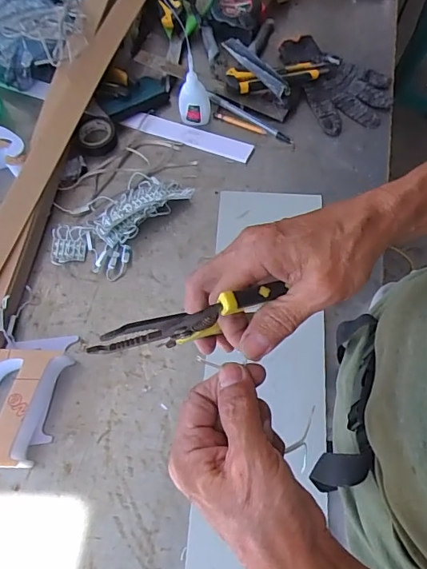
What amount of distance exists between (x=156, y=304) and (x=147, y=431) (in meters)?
0.151

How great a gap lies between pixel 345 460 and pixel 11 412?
338mm

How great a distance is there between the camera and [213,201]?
2.012 ft

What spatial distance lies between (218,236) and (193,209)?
0.179 feet

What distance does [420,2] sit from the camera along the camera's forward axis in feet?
3.766

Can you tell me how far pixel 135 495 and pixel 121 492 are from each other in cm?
1.5

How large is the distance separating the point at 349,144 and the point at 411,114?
103.0 cm

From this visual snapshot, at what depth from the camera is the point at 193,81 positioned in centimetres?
61.2

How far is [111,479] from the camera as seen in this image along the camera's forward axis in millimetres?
476

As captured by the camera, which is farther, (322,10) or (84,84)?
(322,10)

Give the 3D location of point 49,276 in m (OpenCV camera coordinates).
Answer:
(-0.213, -0.011, 0.578)

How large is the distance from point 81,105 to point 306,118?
33.4 cm

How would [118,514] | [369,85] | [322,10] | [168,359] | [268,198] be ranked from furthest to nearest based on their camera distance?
1. [322,10]
2. [369,85]
3. [268,198]
4. [168,359]
5. [118,514]

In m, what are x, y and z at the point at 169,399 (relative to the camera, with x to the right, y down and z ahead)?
(-0.050, 0.132, 0.510)

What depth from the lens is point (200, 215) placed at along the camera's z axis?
0.608 meters

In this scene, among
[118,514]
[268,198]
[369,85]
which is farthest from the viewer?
[369,85]

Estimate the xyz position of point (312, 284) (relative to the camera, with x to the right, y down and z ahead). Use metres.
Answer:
(0.057, 0.000, 0.257)

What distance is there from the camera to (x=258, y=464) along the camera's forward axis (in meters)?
0.234

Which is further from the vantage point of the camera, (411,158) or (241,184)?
(411,158)

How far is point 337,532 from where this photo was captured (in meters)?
0.447

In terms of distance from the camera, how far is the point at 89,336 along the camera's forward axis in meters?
0.543

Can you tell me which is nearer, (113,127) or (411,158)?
(113,127)

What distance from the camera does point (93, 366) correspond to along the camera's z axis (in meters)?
0.531
